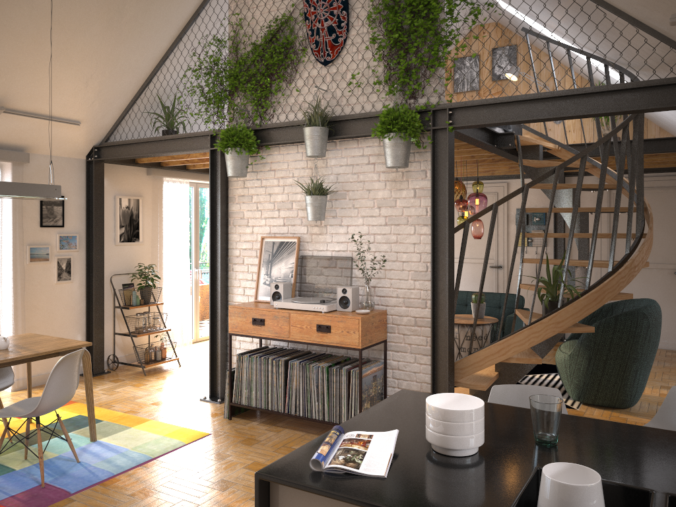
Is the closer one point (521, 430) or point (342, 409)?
point (521, 430)

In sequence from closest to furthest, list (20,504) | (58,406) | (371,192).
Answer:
(20,504), (58,406), (371,192)

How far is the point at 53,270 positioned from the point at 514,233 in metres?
6.27

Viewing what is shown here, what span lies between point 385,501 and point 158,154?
5.02 m

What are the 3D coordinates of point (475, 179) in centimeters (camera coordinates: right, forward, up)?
(212, 903, 76)

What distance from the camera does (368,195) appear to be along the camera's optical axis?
4.74m

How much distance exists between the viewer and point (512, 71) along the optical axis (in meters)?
8.26

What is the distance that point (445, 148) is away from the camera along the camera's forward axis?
4.37 m

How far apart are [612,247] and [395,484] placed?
3487 mm

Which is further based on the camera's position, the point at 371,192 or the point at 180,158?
the point at 180,158

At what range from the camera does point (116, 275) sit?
6819mm

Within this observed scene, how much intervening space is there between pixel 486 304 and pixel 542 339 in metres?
3.33

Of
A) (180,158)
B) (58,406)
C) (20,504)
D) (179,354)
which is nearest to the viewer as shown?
(20,504)

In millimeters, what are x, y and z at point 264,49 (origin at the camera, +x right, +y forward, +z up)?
(-653, 5187, 1592)

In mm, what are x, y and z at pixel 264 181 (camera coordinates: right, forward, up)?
(-665, 5286, 423)

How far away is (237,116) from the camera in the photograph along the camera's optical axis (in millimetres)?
5365

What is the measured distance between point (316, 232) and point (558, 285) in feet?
6.63

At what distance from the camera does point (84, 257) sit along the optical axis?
6450mm

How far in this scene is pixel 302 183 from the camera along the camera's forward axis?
16.6 feet

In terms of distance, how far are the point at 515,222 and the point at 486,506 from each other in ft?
25.2

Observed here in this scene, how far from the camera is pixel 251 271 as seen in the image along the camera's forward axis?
536cm

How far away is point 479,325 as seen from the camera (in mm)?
6203

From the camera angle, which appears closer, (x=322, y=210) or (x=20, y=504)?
(x=20, y=504)
